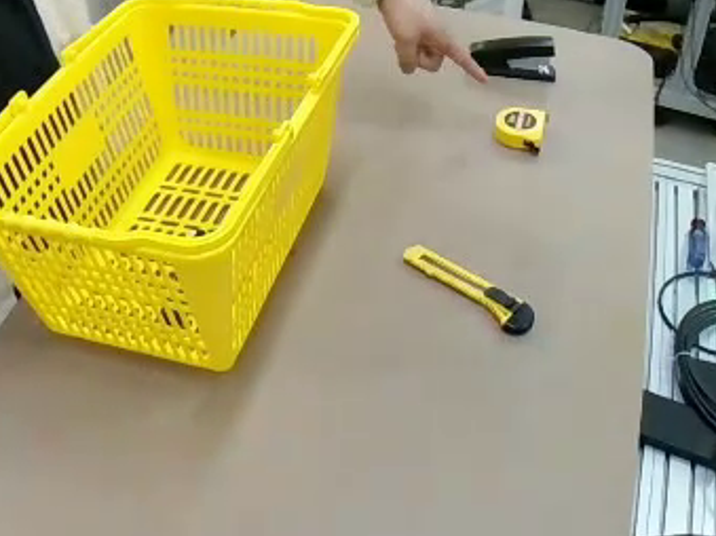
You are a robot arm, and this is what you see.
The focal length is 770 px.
Find the depth of the desk at <364, 463>. Reply in plain English.

Looks like 23.2 inches.

Looking at this photo, what's the depth of the spot at <155, 150>? Reply in plain English.

The depth is 32.5 inches.

What's the depth to the spot at <704, 93>? Reply in plain English.

Depth: 96.5 inches.

Not the pixel distance, the real one: how far is the spot at <657, 273> from the spot at <423, 254>? Reply in plain English.

Roughly 14.9 inches in a straight line.

How much distance separates the camera from the spot at <657, 273>? Reply in plain English.

36.8 inches from the camera.

In this picture, how far from the camera is the spot at <398, 89>? Reply in plain English.

The spot at <398, 89> sits about 38.0 inches away.

For this image, is the camera closer to the spot at <596, 209> or not, when compared with the spot at <358, 505>?

nope

